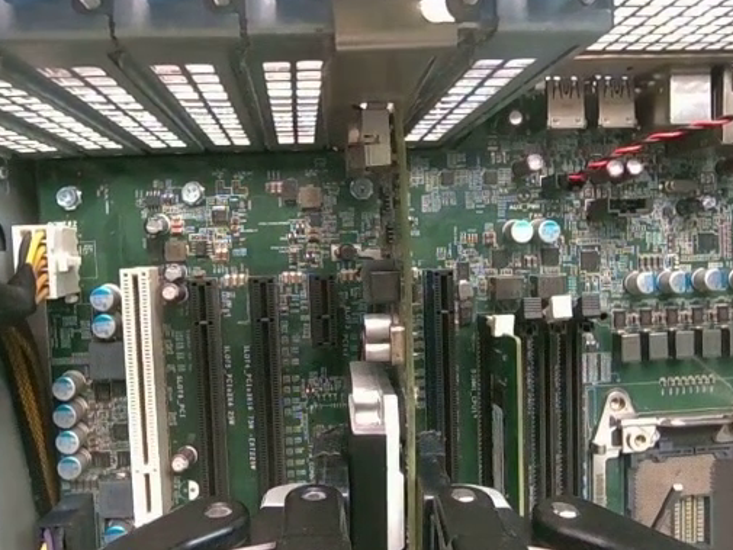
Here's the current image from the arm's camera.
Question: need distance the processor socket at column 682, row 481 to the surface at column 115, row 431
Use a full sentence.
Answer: The distance of the processor socket at column 682, row 481 from the surface at column 115, row 431 is about 21.0 cm.

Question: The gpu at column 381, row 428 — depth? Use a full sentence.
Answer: The distance from the camera to the gpu at column 381, row 428 is 14.9 cm.

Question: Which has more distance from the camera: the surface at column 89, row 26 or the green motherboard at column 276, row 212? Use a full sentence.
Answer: Between the green motherboard at column 276, row 212 and the surface at column 89, row 26, the greater distance from the camera belongs to the green motherboard at column 276, row 212.

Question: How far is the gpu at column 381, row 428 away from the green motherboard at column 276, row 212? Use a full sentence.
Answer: As the crow flies, the gpu at column 381, row 428 to the green motherboard at column 276, row 212 is 8.8 cm.

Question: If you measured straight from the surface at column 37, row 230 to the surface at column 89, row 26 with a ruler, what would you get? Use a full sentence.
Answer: From the surface at column 37, row 230 to the surface at column 89, row 26 it is 10.3 cm.

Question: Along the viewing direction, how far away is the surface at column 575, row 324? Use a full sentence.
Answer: The surface at column 575, row 324 sits 20.1 cm from the camera.

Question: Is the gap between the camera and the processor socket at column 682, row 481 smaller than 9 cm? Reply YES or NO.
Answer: NO.

